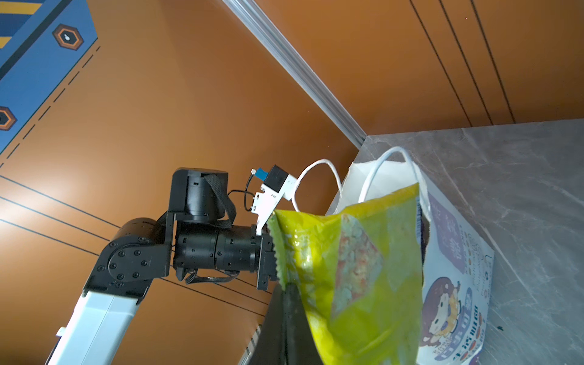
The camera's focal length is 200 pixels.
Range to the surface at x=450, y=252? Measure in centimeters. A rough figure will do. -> The camera is 23 centimeters from the surface at x=450, y=252.
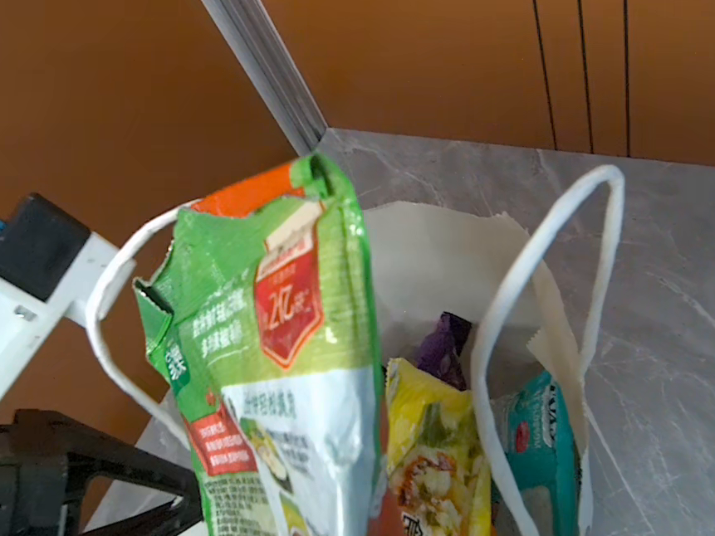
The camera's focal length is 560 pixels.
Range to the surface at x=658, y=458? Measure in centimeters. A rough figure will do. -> The camera is 43 centimeters from the surface at x=658, y=458.
